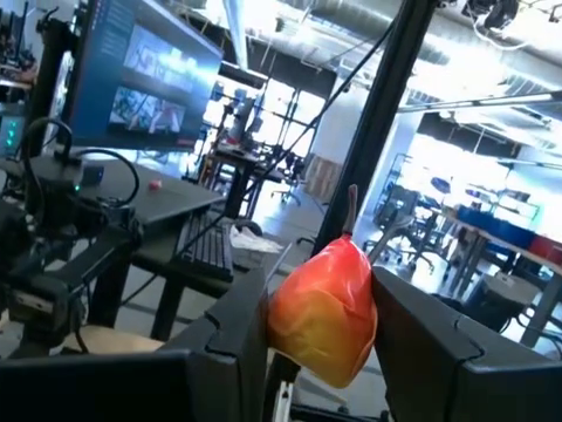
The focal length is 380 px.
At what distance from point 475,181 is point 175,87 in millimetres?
5140

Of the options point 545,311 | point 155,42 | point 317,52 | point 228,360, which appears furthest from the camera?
point 317,52

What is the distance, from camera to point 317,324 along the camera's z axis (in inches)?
3.46

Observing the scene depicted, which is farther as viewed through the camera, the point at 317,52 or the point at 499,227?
the point at 317,52

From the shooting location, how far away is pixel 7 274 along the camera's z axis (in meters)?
0.392

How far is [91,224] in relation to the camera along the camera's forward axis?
1.693 ft

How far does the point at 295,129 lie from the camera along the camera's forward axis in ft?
17.011

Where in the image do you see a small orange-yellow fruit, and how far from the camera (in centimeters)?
(324,311), 8.9 centimeters

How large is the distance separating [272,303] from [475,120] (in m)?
5.912

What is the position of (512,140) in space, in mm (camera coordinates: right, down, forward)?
(3225, -986, 5216)

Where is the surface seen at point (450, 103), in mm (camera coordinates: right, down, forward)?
(2079, -1315, 4622)

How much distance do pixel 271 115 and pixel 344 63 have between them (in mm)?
1201

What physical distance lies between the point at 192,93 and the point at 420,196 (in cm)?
444.4

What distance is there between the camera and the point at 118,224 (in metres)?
0.741

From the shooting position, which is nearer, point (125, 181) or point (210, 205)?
point (125, 181)

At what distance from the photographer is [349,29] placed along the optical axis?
414.8 centimetres

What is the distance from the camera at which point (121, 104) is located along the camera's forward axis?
3.351ft

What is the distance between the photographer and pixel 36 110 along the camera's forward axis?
103.5 cm
